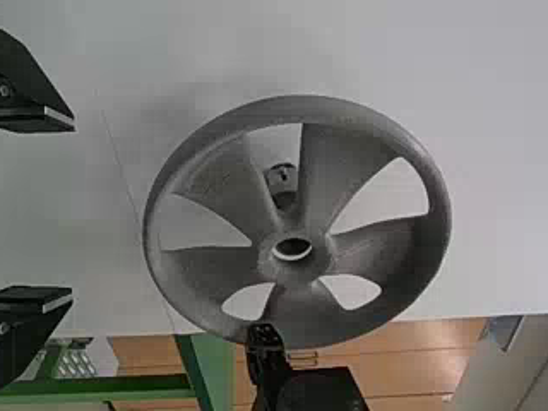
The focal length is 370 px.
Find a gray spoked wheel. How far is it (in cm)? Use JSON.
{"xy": [389, 252], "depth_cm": 37.8}
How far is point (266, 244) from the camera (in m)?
0.368
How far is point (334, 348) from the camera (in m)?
1.489
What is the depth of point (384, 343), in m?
1.459
